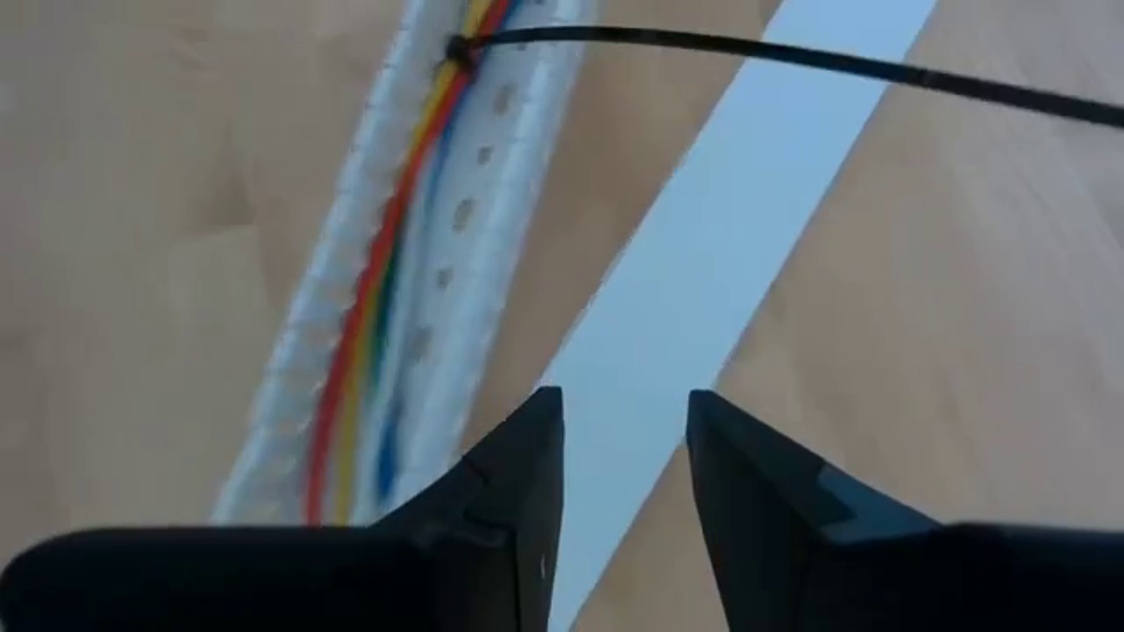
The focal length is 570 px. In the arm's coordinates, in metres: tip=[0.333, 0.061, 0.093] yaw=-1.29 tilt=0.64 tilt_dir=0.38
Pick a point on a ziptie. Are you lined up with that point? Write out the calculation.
Ziptie: pixel (792, 60)
Going straight down, the gripper lands at: (616, 445)
Offset right in the image ≈ 0.074 m
Offset up in the image ≈ 0.153 m
Image right, in the arm's axes = (cos(yaw), sin(yaw)) = (cos(-1.29), sin(-1.29)) = (0.277, -0.961)
Image up, in the arm's axes = (-sin(yaw), cos(yaw)) = (0.961, 0.277)
Move = offset right × image right + offset up × image up = 0.074 × (0.277, -0.961) + 0.153 × (0.961, 0.277) = (0.168, -0.029) m
Target = tip + move = (0.333, 0.061) + (0.168, -0.029) = (0.501, 0.032) m
Distance to move = √(0.168² + (-0.029)²) = 0.170 m
Lined up (within 0.02 m)? 0.170 ≥ 0.02, so no
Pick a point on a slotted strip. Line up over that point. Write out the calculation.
Slotted strip: pixel (483, 229)
Going straight down, the gripper lands at: (616, 445)
Offset right in the image ≈ -0.050 m
Offset up in the image ≈ 0.083 m
Image right, in the arm's axes = (cos(yaw), sin(yaw)) = (cos(-1.29), sin(-1.29)) = (0.277, -0.961)
Image up, in the arm's axes = (-sin(yaw), cos(yaw)) = (0.961, 0.277)
Move = offset right × image right + offset up × image up = -0.050 × (0.277, -0.961) + 0.083 × (0.961, 0.277) = (0.066, 0.071) m
Target = tip + move = (0.333, 0.061) + (0.066, 0.071) = (0.399, 0.132) m
Distance to move = √(0.066² + 0.071²) = 0.097 m
Already lined up (within 0.02 m)? 0.097 ≥ 0.02, so no
